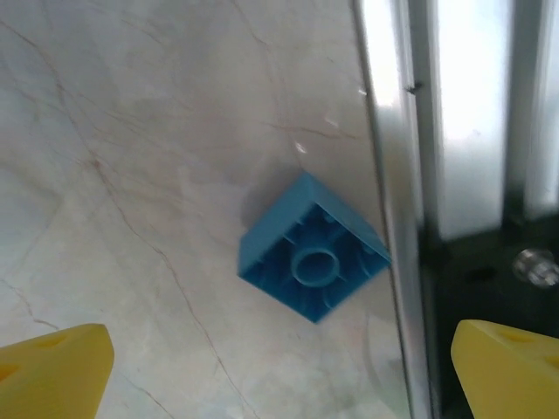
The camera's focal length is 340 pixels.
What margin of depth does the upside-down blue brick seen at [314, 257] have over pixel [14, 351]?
0.029 meters

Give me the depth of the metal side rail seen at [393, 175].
0.111 meters

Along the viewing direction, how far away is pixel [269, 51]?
0.091 meters

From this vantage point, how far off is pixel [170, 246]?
0.119 meters

